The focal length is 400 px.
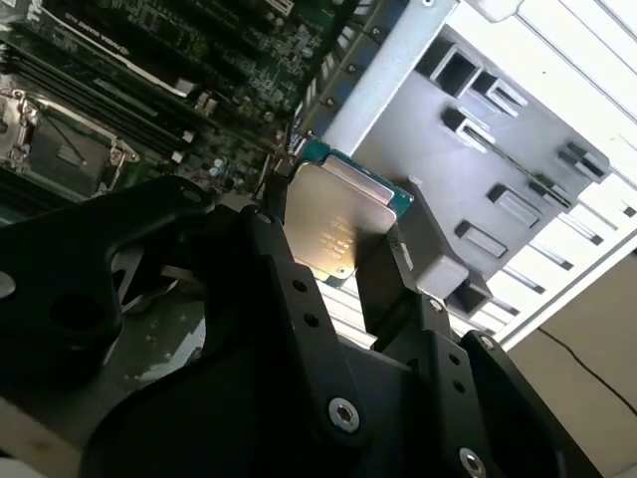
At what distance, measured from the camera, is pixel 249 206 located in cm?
11.7

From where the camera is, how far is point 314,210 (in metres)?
0.142

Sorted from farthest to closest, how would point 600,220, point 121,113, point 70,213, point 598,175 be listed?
point 600,220
point 598,175
point 121,113
point 70,213

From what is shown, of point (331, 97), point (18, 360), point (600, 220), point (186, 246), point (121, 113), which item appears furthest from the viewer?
point (600, 220)

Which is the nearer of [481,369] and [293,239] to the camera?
[481,369]

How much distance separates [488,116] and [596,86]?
9.9cm

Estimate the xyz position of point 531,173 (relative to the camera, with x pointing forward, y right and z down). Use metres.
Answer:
(0.370, 0.203, -0.061)

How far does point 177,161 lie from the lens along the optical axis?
1.057ft

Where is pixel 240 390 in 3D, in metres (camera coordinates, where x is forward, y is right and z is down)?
(0.068, -0.013, 0.027)

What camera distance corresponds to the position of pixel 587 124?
357 millimetres

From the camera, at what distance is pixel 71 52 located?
0.975ft

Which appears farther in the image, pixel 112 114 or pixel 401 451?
pixel 112 114

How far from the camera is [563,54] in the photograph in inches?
12.91

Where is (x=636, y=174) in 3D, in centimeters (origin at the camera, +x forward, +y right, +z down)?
(38.1, 31.2, -6.2)

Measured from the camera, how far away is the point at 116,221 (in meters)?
0.084

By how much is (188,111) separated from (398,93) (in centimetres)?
17.5

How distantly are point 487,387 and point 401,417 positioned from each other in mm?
40

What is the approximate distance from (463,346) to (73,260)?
101 millimetres

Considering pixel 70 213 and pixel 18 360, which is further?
pixel 70 213

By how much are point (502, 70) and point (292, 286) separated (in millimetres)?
332

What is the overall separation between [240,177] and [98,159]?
0.123 metres

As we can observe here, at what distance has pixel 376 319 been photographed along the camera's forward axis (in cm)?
13.2

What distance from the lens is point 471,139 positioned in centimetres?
33.0
